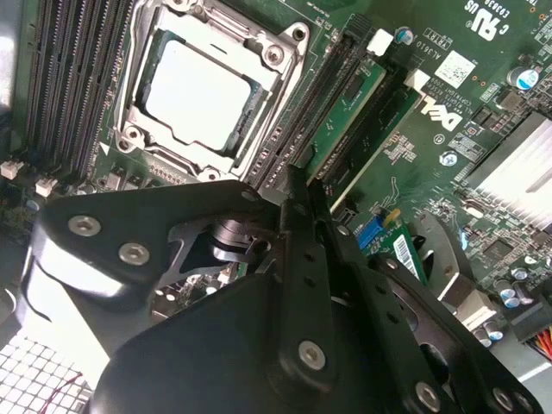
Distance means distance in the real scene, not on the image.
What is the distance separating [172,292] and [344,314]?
16.8 centimetres

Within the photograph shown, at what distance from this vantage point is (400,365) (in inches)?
2.78

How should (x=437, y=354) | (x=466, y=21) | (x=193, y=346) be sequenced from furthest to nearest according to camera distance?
(x=466, y=21), (x=437, y=354), (x=193, y=346)

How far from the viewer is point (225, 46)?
15.0cm

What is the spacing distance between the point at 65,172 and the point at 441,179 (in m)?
0.209

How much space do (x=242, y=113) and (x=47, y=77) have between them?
0.343 ft

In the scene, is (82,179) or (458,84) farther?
(82,179)

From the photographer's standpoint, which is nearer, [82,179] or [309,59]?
[309,59]

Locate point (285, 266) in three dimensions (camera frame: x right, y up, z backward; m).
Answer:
(0.003, -0.016, -0.087)

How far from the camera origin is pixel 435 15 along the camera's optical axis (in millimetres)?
139

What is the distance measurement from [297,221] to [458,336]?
0.197 feet

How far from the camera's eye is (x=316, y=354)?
0.066 metres

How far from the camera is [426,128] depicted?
0.534 feet

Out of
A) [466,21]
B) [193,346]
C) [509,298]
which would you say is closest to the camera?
[193,346]

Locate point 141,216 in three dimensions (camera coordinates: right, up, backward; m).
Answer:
(-0.034, -0.003, -0.086)

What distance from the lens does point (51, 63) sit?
0.553ft

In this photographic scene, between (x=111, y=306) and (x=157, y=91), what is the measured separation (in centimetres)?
12.1

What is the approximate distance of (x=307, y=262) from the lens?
0.092 meters

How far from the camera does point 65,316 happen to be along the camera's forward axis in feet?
0.236

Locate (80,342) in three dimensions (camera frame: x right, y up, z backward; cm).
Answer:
(-4.0, -2.9, -7.0)

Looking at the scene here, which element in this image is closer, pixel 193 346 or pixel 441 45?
pixel 193 346

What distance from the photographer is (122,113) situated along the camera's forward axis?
0.573ft

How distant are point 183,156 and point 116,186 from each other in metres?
0.047
